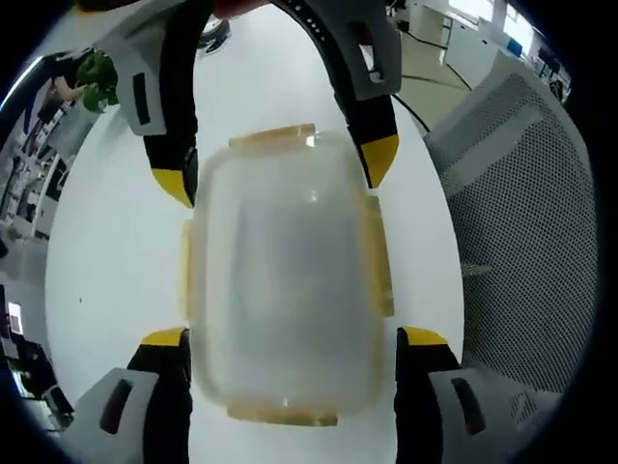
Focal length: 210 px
Find which of pixel [170, 231] and pixel [222, 383] lies farther from the camera. pixel [170, 231]
How far would I have to move to get from pixel [222, 383] to pixel [338, 233] in a straight line in mm? Spell it out. one hundred sixty-six millimetres
What's the range from the camera to pixel [158, 266] in mm? Spell it out. one hundred ninety-three millimetres
